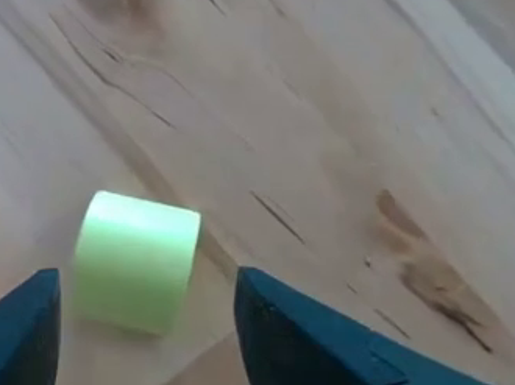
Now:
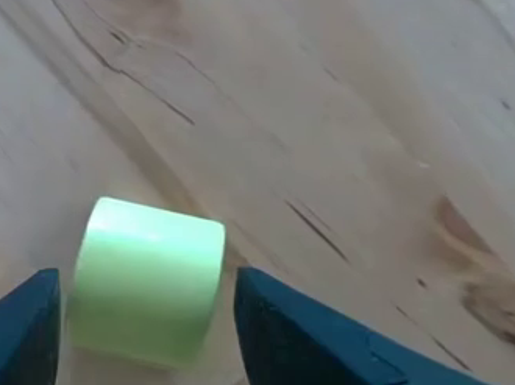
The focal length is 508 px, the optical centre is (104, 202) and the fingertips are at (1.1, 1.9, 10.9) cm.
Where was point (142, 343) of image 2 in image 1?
[130, 311]
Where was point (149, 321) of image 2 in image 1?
[135, 293]
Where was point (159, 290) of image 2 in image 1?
[144, 267]
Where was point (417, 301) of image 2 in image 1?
[364, 279]
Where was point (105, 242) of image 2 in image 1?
[100, 228]
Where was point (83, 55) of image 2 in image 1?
[84, 72]
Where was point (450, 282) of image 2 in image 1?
[391, 263]
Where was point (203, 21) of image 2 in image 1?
[185, 44]
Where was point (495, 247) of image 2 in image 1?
[429, 234]
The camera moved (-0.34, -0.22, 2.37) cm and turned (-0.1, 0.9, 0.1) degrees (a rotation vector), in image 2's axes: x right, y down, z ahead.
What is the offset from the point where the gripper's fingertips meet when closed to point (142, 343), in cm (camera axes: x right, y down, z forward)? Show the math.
Same point in image 1: (130, 311)
Lens distortion: small
Corrected for the turn = (130, 311) rotated by (0.1, -0.9, -0.1) degrees = (122, 310)
Shift in y = 310 - 343 = -33 px
Pixels from centre = 310 - 202 = 108 px
Depth = (focal length · move down - pixels from centre · move ahead) / shift = (508 · (-0.22) - 108 · 2.37) / (-33) = (-111.76 - 255.96) / (-33) = -367.72 / (-33) = 11.1 cm
Right of the camera = (x - centre x) · depth / focal length = (142 - 104) · 11.1 / 508 = 0.8 cm
Down from the camera = (y - centre y) · depth / focal length = (343 - 202) · 11.1 / 508 = 3.1 cm
From the fingertips = (right, down, depth) - fingertips = (0.8, 3.1, 11.1) - (1.1, 1.9, 10.9) = (-0.3, 1.2, 0.2) cm
If I closed now, would that point be between the fingertips? maybe
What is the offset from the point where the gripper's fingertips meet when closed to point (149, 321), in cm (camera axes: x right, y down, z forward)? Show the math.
Same point in image 1: (135, 293)
Lens distortion: small
Corrected for the turn = (135, 293) rotated by (0.1, -0.9, -0.1) degrees = (127, 292)
Shift in y = 292 - 321 = -29 px
Pixels from centre = 292 - 202 = 90 px
Depth = (focal length · move down - pixels from centre · move ahead) / shift = (508 · (-0.22) - 90 · 2.37) / (-29) = (-111.76 - 213.3) / (-29) = -325.06 / (-29) = 11.2 cm
Right of the camera = (x - centre x) · depth / focal length = (149 - 104) · 11.2 / 508 = 1.0 cm
Down from the camera = (y - centre y) · depth / focal length = (321 - 202) · 11.2 / 508 = 2.6 cm
From the fingertips = (right, down, depth) - fingertips = (1.0, 2.6, 11.2) - (1.1, 1.9, 10.9) = (-0.1, 0.7, 0.3) cm
If I closed now, would that point be between the fingertips? yes
